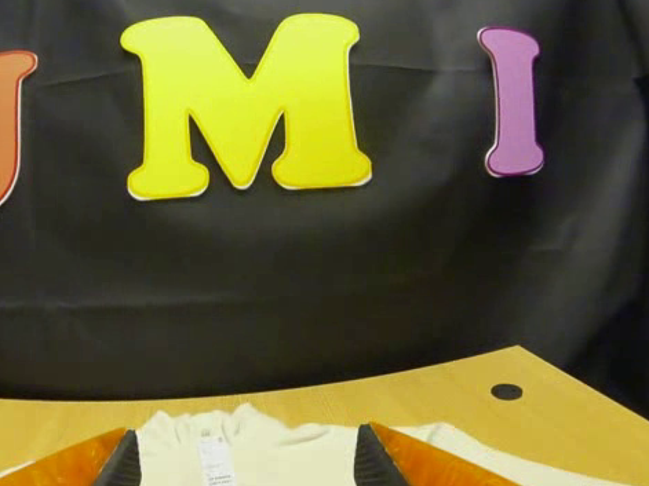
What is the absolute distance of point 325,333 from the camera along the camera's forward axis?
2.261 feet

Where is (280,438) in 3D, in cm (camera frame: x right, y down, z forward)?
(-4.9, 28.8, 51.8)

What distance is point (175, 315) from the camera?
61.9cm

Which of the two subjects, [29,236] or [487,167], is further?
[487,167]

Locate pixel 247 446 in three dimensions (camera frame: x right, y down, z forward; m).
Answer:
(-0.089, 0.293, 0.496)

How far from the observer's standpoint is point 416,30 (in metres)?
0.639

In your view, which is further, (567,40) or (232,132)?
(567,40)

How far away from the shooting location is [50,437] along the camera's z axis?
46.7 centimetres

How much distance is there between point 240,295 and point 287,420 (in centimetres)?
22.0

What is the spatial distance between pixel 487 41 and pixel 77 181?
719 millimetres

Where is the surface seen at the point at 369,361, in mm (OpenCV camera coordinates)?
(82, 227, 724)

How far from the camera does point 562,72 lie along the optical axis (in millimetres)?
723

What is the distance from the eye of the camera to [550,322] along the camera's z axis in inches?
32.67

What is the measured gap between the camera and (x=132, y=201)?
0.573 m

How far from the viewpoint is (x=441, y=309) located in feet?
2.436

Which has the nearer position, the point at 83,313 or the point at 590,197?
the point at 83,313

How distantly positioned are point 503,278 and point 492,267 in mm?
39

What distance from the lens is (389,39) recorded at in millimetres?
631

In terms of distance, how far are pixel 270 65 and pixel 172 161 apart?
0.701 feet

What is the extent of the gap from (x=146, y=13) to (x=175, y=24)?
52 millimetres

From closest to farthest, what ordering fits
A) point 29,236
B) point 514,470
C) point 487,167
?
point 514,470
point 29,236
point 487,167

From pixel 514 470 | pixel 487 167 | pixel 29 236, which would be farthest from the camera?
pixel 487 167

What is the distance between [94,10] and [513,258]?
846mm
